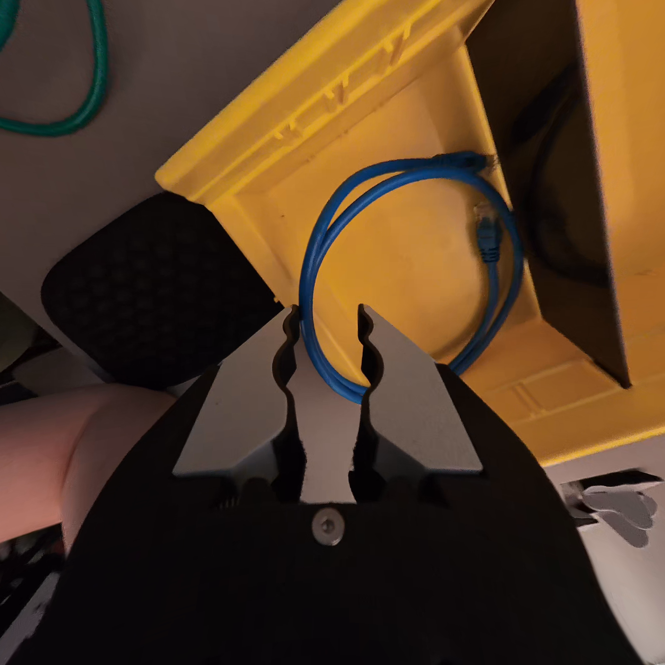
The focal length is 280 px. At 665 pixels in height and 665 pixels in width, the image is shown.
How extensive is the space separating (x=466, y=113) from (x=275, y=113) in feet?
0.42

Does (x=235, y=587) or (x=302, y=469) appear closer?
(x=235, y=587)

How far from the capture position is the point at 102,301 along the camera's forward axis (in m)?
0.21

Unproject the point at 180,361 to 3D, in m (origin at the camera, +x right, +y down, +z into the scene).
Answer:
(-0.128, 0.024, 0.234)

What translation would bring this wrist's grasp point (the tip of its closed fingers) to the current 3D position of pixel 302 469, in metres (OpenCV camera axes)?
(-0.033, 0.173, 0.174)

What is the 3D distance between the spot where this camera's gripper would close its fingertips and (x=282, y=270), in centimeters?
3.7

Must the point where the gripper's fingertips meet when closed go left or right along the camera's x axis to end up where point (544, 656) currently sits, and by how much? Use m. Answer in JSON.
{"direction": "right", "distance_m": 0.030}

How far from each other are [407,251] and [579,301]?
103mm

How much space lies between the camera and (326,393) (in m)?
0.27

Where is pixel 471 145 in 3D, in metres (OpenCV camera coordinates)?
(0.083, -0.112, 0.167)

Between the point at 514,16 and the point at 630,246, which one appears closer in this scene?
the point at 514,16

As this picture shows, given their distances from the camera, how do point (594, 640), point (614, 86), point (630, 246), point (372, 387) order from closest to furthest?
point (594, 640), point (372, 387), point (614, 86), point (630, 246)

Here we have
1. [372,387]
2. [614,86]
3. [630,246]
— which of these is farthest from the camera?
[630,246]

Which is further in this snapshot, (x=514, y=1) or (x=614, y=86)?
(x=614, y=86)

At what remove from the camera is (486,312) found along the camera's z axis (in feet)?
0.70

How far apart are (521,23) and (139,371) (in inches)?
12.25

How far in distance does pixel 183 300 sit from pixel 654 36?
0.31m

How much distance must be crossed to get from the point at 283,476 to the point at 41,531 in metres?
2.65

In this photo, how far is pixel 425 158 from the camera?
0.16m

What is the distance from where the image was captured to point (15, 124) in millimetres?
166

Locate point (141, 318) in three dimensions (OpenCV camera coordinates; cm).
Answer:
(-14.6, -1.1, 21.4)

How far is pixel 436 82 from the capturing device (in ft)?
0.50

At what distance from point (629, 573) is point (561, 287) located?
2.223 feet

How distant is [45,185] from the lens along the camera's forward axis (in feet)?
0.61

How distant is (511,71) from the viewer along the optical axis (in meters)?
0.12

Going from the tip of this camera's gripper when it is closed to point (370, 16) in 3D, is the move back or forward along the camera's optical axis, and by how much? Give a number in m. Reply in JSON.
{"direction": "back", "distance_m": 0.078}

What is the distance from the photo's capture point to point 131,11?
0.478ft
